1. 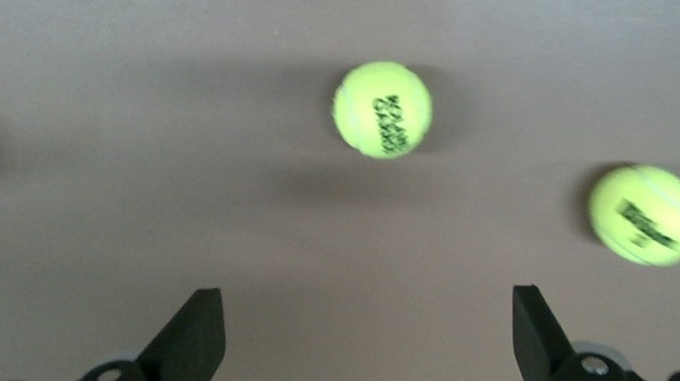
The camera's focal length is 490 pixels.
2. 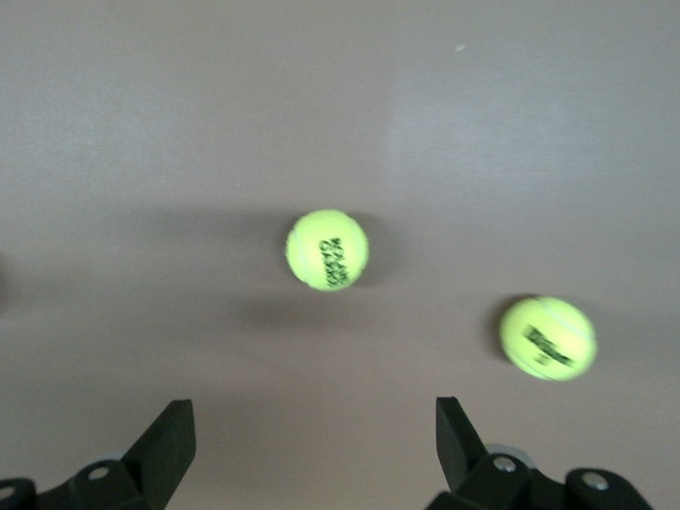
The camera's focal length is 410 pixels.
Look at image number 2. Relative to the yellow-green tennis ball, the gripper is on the left.
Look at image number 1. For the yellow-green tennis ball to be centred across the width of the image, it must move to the left.
